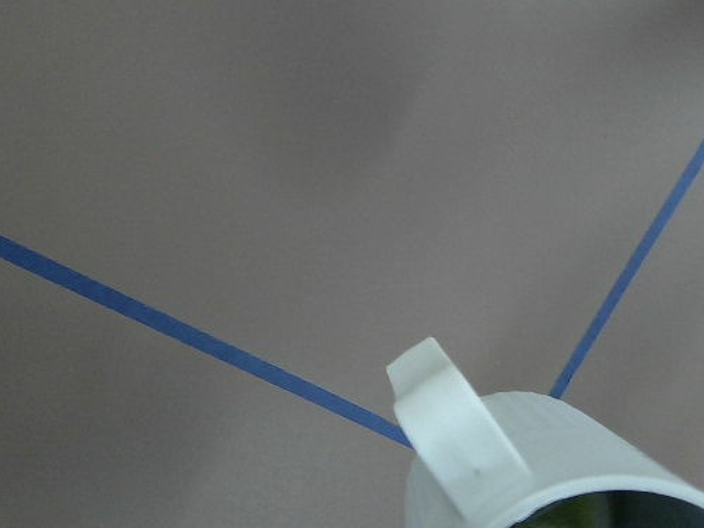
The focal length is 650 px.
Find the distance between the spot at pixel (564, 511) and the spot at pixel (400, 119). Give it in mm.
226 millimeters
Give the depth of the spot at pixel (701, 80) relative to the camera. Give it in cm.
40.0 centimeters
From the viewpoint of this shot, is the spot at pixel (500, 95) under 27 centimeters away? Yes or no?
No
